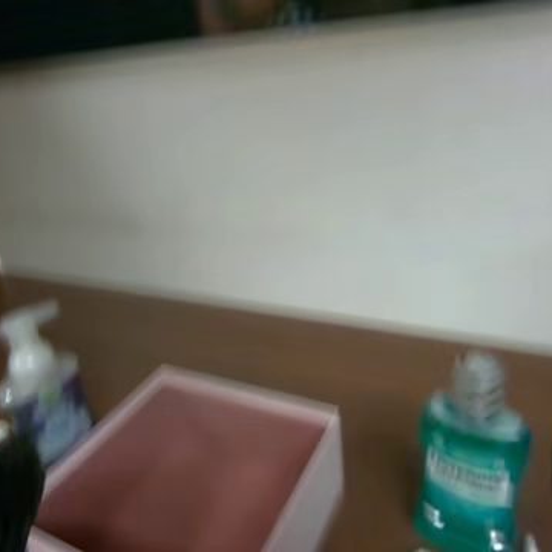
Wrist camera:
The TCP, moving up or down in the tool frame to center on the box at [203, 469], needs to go 0.31 m down.
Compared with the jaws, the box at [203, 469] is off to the left.
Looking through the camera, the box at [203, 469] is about 0.50 m away.
